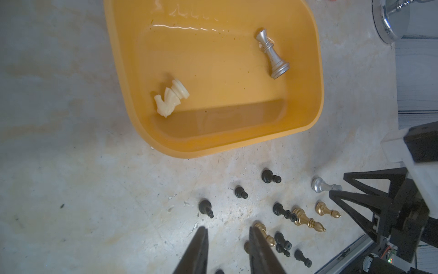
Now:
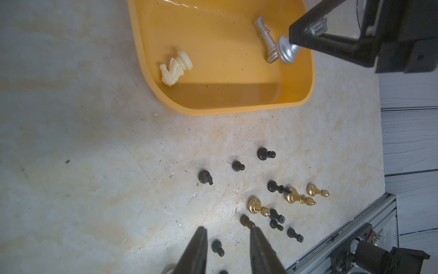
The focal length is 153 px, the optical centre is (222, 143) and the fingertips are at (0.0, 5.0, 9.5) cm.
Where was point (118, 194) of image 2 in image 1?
[115, 233]
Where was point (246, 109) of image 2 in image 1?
[249, 143]
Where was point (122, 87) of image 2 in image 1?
[116, 122]
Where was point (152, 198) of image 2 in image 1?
[151, 233]
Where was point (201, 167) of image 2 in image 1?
[202, 197]
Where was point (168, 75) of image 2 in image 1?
[164, 107]
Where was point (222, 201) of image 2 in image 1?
[225, 229]
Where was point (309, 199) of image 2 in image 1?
[318, 225]
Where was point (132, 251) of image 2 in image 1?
out of view
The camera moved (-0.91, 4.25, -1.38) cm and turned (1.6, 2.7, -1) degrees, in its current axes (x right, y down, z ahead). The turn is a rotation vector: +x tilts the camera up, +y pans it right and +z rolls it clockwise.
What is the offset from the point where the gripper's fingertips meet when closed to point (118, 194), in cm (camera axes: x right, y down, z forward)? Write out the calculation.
Match in image 1: (115, 233)
Lens distortion: small
Corrected for the turn = (115, 233) rotated by (-1.6, -2.7, 1) degrees = (100, 240)
Parallax in y = 240 - 194 = 46 px
Pixels from centre = 240 - 143 = 97 px
Depth = (focal length · move down - pixels from centre · move ahead) / parallax = (153 · 4.25 - 97 · (-1.38)) / 46 = (650.25 - (-133.86)) / 46 = 784.11 / 46 = 17.0 cm
Right of the camera ≈ -11.7 cm
Down from the camera ≈ 5.3 cm
Offset = (right, down, depth) - fingertips = (-11.7, 5.3, 17.0) - (0.0, 5.0, 9.5) = (-11.7, 0.3, 7.5) cm
Between the fingers? no
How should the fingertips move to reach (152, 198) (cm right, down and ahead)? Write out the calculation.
Match in image 1: (151, 233)
Lens distortion: small
Corrected for the turn = (151, 233) rotated by (-1.6, -2.7, 1) degrees = (139, 240)
Parallax in y = 240 - 198 = 42 px
Pixels from centre = 240 - 143 = 97 px
Depth = (focal length · move down - pixels from centre · move ahead) / parallax = (153 · 4.25 - 97 · (-1.38)) / 42 = (650.25 - (-133.86)) / 42 = 784.11 / 42 = 18.7 cm
Right of the camera ≈ -8.6 cm
Down from the camera ≈ 6.3 cm
Offset = (right, down, depth) - fingertips = (-8.6, 6.3, 18.7) - (0.0, 5.0, 9.5) = (-8.6, 1.3, 9.2) cm
Between the fingers? no
